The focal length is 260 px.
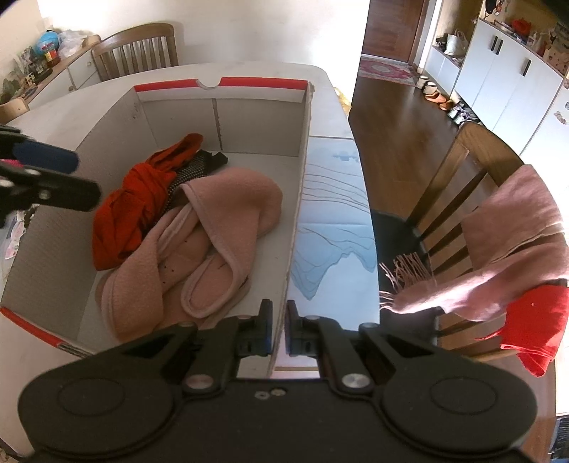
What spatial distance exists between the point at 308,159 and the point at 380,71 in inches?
99.19

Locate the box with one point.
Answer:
[299,199]

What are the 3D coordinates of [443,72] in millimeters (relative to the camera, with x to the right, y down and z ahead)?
(1561, -1632, 1771)

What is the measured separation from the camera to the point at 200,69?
1.529ft

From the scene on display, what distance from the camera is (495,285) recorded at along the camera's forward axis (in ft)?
1.100

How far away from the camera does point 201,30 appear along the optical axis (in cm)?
88.0

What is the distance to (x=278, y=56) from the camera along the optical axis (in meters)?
1.029

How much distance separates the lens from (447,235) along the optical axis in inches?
21.54

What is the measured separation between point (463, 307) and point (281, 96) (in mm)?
491

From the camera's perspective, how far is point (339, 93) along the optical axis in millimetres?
1205

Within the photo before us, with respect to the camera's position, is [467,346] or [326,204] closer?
[326,204]

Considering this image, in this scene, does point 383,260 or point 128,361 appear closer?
point 128,361

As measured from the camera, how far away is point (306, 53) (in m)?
1.014

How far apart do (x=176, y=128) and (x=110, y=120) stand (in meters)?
0.091

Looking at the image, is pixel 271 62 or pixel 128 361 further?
pixel 271 62

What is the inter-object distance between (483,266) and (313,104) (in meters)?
0.403

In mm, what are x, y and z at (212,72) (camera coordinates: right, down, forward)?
(-141, -359, 458)

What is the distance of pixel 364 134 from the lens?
1.514 meters
